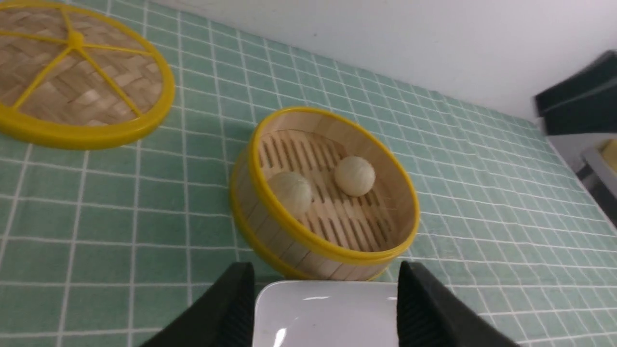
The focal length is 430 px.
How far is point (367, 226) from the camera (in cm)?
51.3
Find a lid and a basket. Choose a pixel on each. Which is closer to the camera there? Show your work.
Lid: pixel (87, 78), depth ≈ 45.4 cm
Basket: pixel (322, 242), depth ≈ 40.3 cm
Compare the depths: 40.3 < 45.4
Answer: basket
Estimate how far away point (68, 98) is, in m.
0.430
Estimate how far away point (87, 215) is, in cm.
39.0
